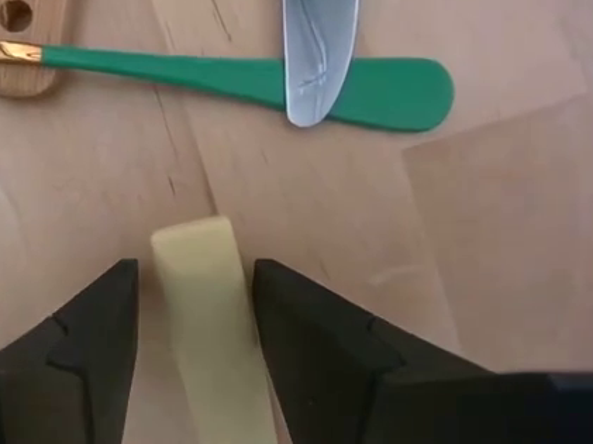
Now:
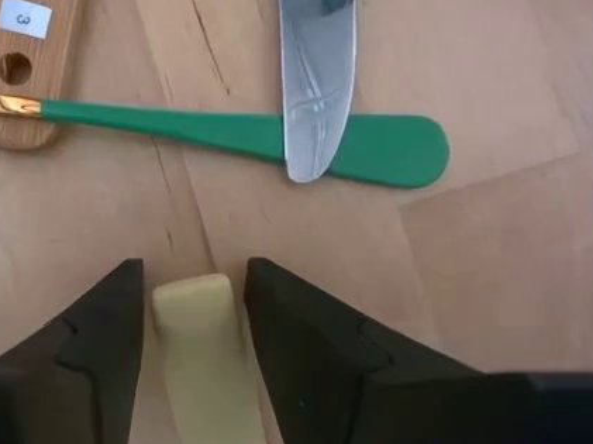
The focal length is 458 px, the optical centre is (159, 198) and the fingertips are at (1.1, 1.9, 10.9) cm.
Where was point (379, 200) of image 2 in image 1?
[382, 145]
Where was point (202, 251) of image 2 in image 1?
[203, 197]
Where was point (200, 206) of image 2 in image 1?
[202, 152]
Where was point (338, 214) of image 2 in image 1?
[340, 161]
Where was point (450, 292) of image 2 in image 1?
[452, 242]
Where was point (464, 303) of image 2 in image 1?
[466, 254]
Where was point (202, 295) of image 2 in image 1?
[204, 238]
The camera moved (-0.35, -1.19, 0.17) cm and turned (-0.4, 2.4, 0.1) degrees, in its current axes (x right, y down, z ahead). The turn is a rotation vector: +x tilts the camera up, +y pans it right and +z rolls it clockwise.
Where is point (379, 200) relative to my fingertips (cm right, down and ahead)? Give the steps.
Match in image 1: (382, 145)
Lens distortion: small
Corrected for the turn = (382, 145) rotated by (0.4, -2.4, -0.1) degrees = (359, 142)
Parallax in y = 142 - 200 = -58 px
Pixels from centre = 142 - 198 = -56 px
Depth = (focal length * move down - pixels from centre * move ahead) / parallax = (458 * (-1.19) - (-56) * 0.17) / (-58) = (-545.02 - (-9.52)) / (-58) = -535.5 / (-58) = 9.2 cm
Right of the camera = (x - centre x) * depth / focal length = (379 - 159) * 9.2 / 458 = 4.4 cm
Down from the camera = (y - centre y) * depth / focal length = (200 - 198) * 9.2 / 458 = 0.0 cm
Offset = (right, down, depth) - fingertips = (4.4, 0.0, 9.2) - (1.1, 1.9, 10.9) = (3.3, -1.9, -1.7) cm
Would closing now pinch that exact spot? no
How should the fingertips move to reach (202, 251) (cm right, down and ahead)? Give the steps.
Match in image 1: (203, 197)
Lens distortion: small
Corrected for the turn = (203, 197) rotated by (0.4, -2.4, -0.1) degrees = (184, 194)
Parallax in y = 194 - 251 = -57 px
Pixels from centre = 194 - 198 = -4 px
Depth = (focal length * move down - pixels from centre * move ahead) / parallax = (458 * (-1.19) - (-4) * 0.17) / (-57) = (-545.02 - (-0.68)) / (-57) = -544.34 / (-57) = 9.5 cm
Right of the camera = (x - centre x) * depth / focal length = (202 - 159) * 9.5 / 458 = 0.9 cm
Down from the camera = (y - centre y) * depth / focal length = (251 - 198) * 9.5 / 458 = 1.1 cm
Offset = (right, down, depth) - fingertips = (0.9, 1.1, 9.5) - (1.1, 1.9, 10.9) = (-0.2, -0.8, -1.4) cm
Would closing now pinch that exact spot? maybe
